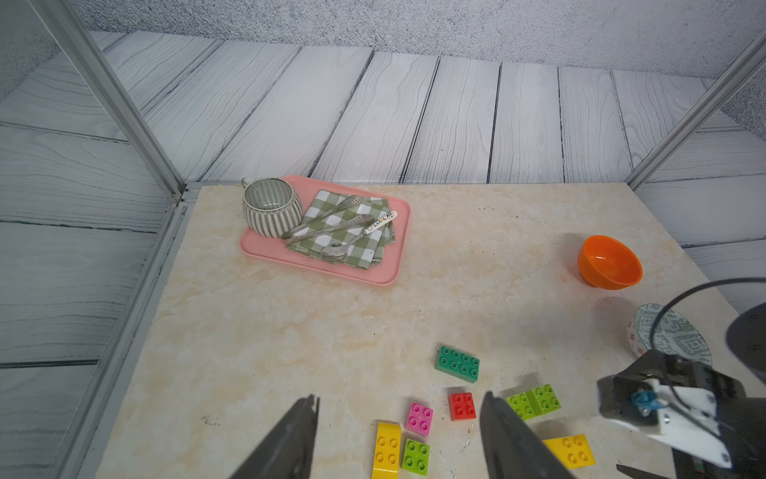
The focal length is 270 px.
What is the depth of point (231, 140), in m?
0.523
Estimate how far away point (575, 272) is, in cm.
55.0
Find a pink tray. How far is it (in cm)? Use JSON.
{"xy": [259, 246], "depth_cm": 49.5}
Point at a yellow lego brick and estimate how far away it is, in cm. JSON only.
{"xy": [570, 448], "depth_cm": 34.8}
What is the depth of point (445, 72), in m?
0.492
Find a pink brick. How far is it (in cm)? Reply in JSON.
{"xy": [421, 414], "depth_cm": 36.9}
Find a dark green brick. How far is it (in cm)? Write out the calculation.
Location: (456, 363)
Edges: (438, 357), (478, 371)
Apparent size = sqrt((478 - 438)^2 + (371 - 357)^2) = 42 px
Actual size ≈ 6.2 cm
Distance = focal length * actual size / apparent size = 270 * 6.2 / 42 = 39.9 cm
